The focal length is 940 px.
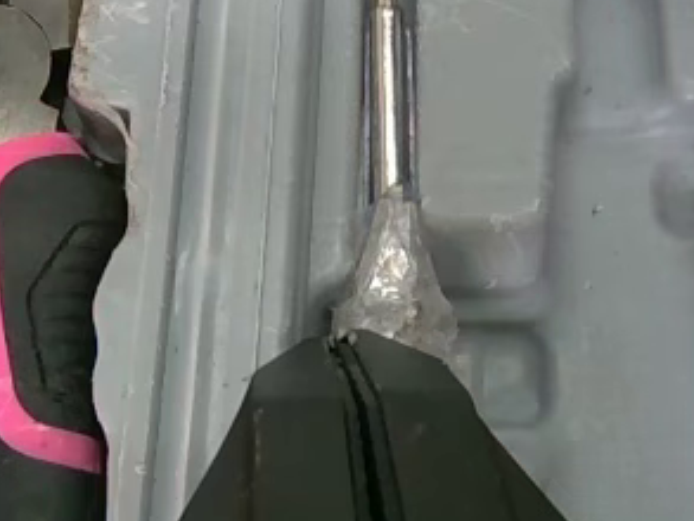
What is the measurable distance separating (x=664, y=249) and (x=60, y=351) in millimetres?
71

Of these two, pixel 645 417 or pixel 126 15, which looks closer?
pixel 645 417

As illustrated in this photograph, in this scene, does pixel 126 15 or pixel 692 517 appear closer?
pixel 692 517

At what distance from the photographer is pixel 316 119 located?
0.114m

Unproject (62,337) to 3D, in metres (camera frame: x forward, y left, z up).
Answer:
(0.107, 0.033, -0.009)

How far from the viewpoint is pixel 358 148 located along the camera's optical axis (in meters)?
0.114

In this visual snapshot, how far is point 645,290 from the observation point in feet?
0.357

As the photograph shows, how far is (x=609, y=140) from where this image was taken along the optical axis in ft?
0.388

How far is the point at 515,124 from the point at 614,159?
14mm

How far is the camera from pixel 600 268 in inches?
4.34

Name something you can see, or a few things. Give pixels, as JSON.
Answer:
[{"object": "slim clear-handled screwdriver", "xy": [387, 29]}]

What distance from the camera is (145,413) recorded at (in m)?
0.101

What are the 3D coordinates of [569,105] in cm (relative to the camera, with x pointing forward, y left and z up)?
(11.7, -2.7, 1.9)

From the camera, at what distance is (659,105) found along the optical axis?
0.387 feet

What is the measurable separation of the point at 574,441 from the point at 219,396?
3.9cm

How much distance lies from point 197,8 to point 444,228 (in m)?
0.044

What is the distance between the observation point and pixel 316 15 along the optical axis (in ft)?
0.389
